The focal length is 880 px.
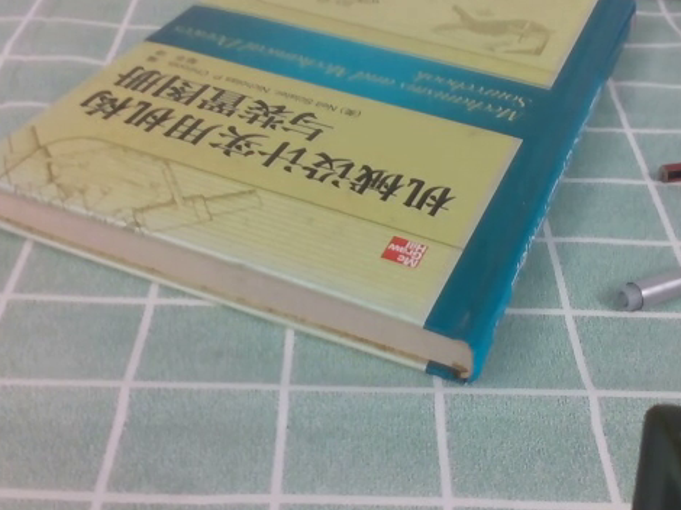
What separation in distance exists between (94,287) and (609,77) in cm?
24.9

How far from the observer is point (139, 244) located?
0.303 m

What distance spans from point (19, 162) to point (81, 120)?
3.2 centimetres

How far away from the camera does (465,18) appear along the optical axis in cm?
41.2

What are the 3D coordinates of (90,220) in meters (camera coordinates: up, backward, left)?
(0.012, -0.308, 0.085)

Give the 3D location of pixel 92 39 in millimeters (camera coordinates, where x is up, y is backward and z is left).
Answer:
(105, -445, 121)

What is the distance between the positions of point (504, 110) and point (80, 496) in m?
0.211

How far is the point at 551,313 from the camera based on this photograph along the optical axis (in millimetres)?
292

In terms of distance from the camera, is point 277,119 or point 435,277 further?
point 277,119

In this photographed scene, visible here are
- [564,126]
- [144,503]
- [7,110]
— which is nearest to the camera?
[144,503]

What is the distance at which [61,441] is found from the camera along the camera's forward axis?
0.261m

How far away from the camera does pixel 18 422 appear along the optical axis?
267 mm

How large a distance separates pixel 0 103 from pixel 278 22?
0.128 metres

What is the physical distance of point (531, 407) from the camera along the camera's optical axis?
26.1 centimetres

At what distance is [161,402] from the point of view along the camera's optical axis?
0.885 feet

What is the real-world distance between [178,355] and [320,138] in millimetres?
103

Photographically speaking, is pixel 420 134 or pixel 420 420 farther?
pixel 420 134

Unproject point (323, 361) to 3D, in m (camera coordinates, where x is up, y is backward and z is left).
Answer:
(-0.034, -0.278, 0.005)

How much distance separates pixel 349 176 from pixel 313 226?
32 mm

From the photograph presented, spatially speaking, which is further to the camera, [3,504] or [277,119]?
[277,119]

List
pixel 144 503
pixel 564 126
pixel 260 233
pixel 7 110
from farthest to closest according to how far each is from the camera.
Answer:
pixel 7 110, pixel 564 126, pixel 260 233, pixel 144 503

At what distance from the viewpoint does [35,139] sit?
1.120ft

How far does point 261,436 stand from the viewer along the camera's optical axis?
10.15 inches
